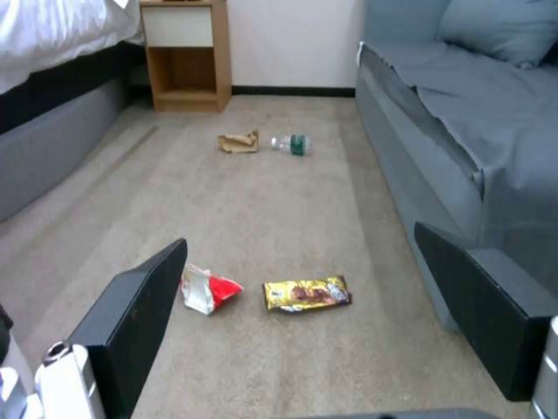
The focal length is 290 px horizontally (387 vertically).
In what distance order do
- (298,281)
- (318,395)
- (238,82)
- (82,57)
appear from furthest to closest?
(238,82) > (82,57) > (298,281) > (318,395)

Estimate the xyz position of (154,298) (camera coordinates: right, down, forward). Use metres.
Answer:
(-0.040, 0.022, 0.092)

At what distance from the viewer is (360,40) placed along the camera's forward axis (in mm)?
1640

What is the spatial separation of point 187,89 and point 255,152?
78.5 centimetres

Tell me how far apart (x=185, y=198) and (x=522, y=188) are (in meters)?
0.897

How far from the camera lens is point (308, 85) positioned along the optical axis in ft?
6.173

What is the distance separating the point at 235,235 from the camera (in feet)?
2.779

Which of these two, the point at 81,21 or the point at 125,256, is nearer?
the point at 125,256

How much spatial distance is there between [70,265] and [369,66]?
1.208 meters

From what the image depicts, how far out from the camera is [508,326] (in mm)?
80

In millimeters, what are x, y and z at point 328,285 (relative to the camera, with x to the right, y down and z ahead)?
(118, 141, 684)

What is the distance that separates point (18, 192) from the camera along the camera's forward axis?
3.019ft

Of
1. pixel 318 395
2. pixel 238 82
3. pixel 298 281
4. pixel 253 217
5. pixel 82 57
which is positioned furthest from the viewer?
pixel 238 82

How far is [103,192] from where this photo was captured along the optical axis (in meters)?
1.024

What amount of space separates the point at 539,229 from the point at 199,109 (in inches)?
62.11

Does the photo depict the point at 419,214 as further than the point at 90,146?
No

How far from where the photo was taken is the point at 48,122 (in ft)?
3.348

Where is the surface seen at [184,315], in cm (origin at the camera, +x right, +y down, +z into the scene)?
(-21.0, 18.2, 63.8)

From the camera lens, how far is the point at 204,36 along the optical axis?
59.43 inches

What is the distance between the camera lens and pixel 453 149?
549 millimetres

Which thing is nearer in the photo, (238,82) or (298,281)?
(298,281)

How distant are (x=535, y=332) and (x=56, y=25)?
1.333m

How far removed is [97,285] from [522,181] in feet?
2.831
